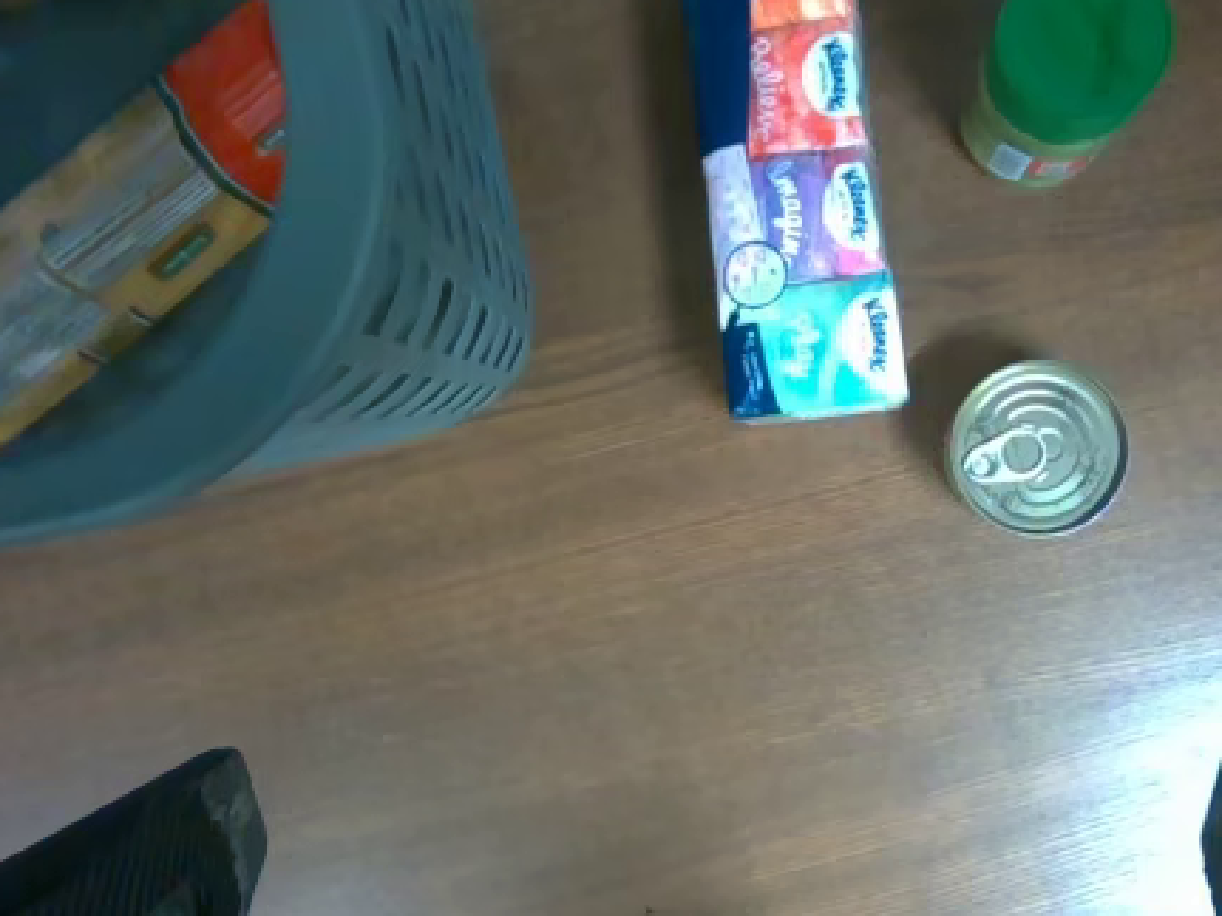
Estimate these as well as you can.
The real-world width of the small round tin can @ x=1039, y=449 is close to 7cm.
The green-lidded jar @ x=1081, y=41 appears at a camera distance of 35cm.
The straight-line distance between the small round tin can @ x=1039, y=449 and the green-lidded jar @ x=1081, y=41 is 16cm.
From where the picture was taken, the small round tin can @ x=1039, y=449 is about 40cm away.
